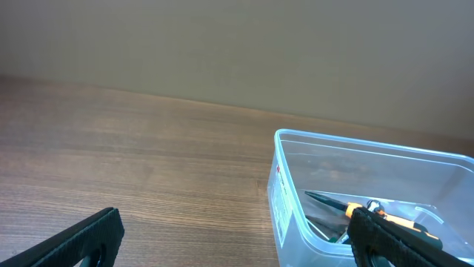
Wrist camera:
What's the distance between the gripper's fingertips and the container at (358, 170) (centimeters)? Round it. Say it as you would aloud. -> thirty-three centimetres
